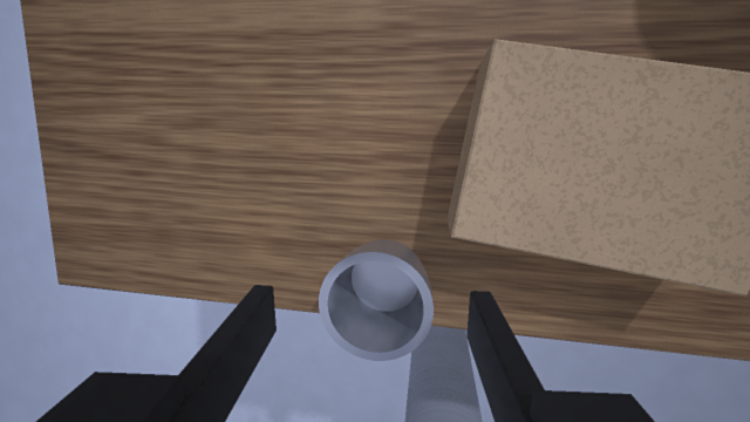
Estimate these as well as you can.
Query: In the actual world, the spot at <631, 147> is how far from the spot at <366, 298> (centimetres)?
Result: Around 12.0 centimetres
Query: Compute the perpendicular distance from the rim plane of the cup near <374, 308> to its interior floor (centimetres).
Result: Around 3.0 centimetres
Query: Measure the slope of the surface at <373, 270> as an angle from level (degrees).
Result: Around 0°
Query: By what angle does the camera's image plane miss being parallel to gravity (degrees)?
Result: Around 76°
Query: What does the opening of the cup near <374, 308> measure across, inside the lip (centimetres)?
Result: Around 3.8 centimetres
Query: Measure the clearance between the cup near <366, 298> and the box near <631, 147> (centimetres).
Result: Around 1.8 centimetres
